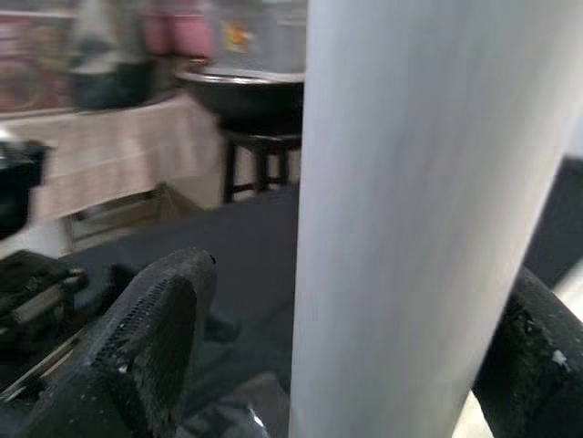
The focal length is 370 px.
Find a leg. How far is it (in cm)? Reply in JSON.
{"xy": [429, 209], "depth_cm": 4.7}
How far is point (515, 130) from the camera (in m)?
0.043
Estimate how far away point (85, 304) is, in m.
0.191
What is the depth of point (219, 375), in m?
0.217
